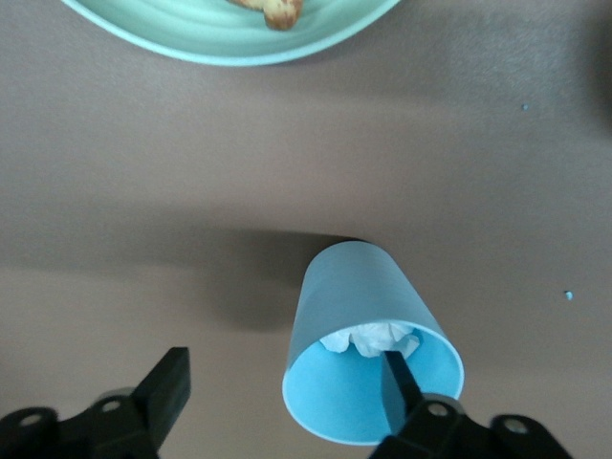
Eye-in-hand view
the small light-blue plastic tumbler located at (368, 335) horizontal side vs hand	right
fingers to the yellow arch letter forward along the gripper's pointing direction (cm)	Can't see any yellow arch letter
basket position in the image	No basket visible
